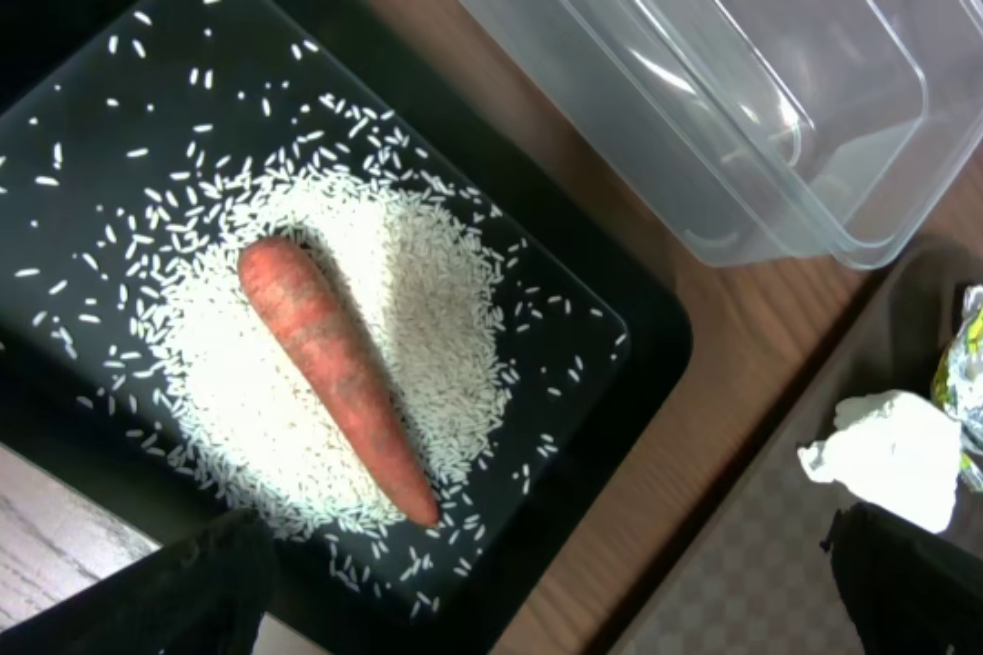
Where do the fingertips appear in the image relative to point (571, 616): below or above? Above.
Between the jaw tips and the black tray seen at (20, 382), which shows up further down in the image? The jaw tips.
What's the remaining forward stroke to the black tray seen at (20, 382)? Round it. 11 cm.
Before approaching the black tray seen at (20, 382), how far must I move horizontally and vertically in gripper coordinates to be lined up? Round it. Left by 19 cm, then down by 4 cm.
